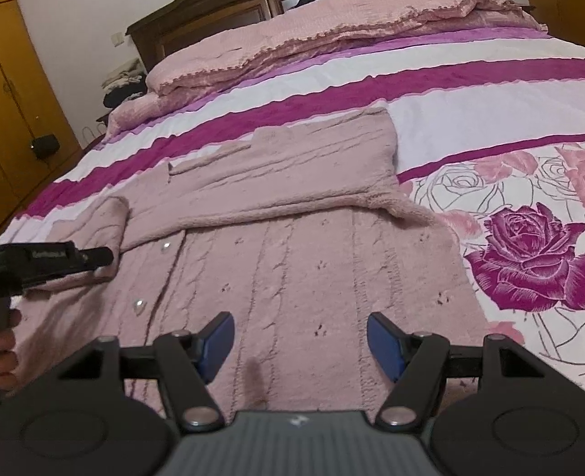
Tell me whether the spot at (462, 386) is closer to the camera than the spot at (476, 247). Yes
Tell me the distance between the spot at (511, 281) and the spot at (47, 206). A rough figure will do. Measured point to point, the spot at (511, 281) and the spot at (47, 206) are 0.92 m apart.
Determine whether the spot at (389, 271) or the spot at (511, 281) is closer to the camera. Out of the spot at (389, 271) and the spot at (511, 281), closest to the camera is the spot at (511, 281).
